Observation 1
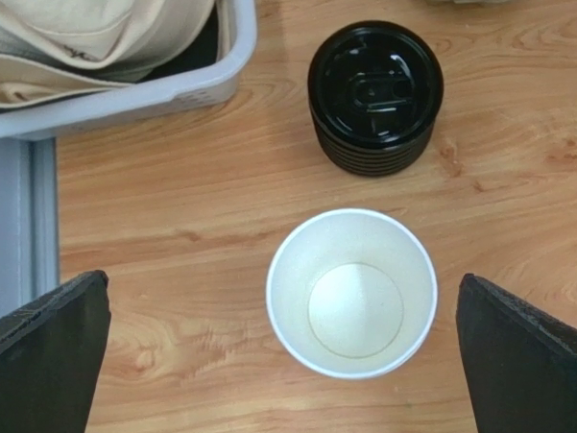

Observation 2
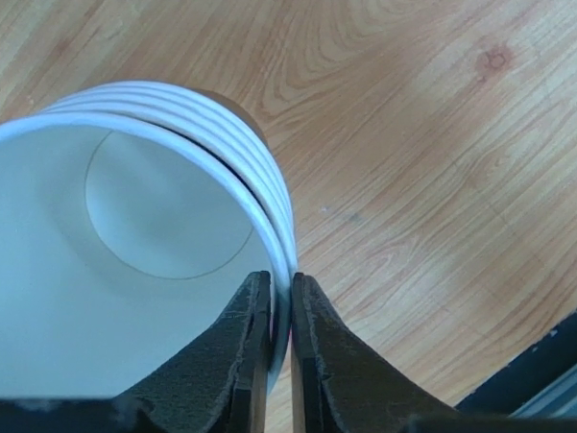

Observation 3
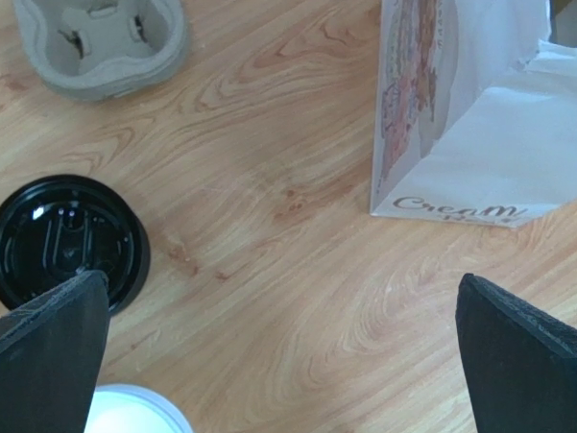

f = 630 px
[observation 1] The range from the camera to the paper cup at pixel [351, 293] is 16 in.
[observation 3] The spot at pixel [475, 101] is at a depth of 10 in.
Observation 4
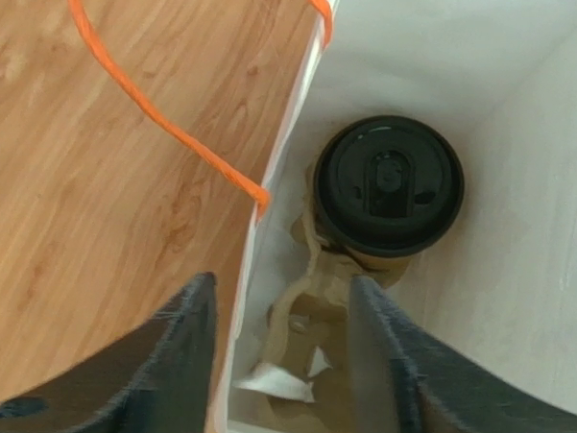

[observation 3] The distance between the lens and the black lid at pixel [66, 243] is 14 in.
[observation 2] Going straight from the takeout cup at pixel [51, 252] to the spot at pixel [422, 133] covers 6 in.
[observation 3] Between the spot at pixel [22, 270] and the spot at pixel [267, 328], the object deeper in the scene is the spot at pixel [267, 328].
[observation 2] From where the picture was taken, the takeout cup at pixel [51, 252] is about 7 in away.
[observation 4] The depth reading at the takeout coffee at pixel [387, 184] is 14 in.
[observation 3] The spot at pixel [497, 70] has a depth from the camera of 9 in.
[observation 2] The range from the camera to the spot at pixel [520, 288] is 11 in.
